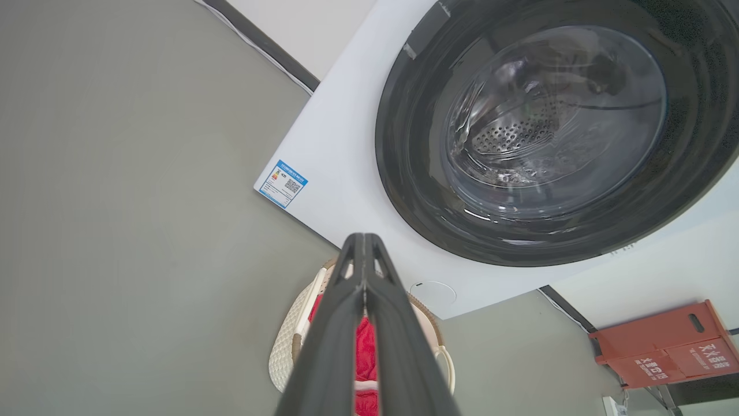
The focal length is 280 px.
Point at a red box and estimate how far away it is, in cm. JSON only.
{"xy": [664, 343], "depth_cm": 99.3}
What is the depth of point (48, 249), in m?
0.39
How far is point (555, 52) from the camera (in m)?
0.36
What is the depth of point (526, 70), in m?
0.39
